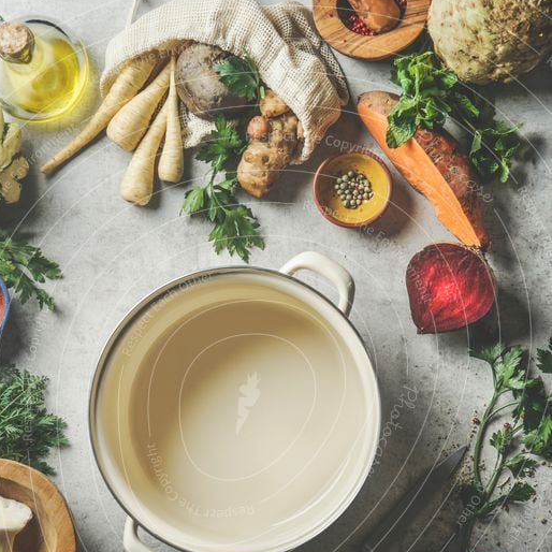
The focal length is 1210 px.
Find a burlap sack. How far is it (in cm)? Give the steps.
Pixel: (241, 38)
Edges: (135, 20), (346, 85)
Apparent size = sqrt((346 - 135)**2 + (85 - 20)**2) = 221 px
Real size ~ 18.9 cm
Depth = focal length * real size / apparent size = 1210 * 18.9 / 221 = 103.5 cm
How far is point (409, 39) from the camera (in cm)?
103.1
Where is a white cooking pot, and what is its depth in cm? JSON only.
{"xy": [234, 414], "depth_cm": 100.6}
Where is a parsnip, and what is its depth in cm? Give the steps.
Pixel: (172, 136)
Edges: (171, 182), (174, 58)
Apparent size = sqrt((174 - 171)**2 + (182 - 58)**2) = 124 px
Real size ~ 10.8 cm
Depth = focal length * real size / apparent size = 1210 * 10.8 / 124 = 105.4 cm
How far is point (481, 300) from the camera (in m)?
1.02
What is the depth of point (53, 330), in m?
1.08
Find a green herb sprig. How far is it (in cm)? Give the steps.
Pixel: (222, 194)
Edges: (218, 117), (233, 253)
Apparent size = sqrt((233 - 218)**2 + (253 - 117)**2) = 137 px
Real size ~ 12.0 cm
Depth = focal length * real size / apparent size = 1210 * 12.0 / 137 = 106.0 cm
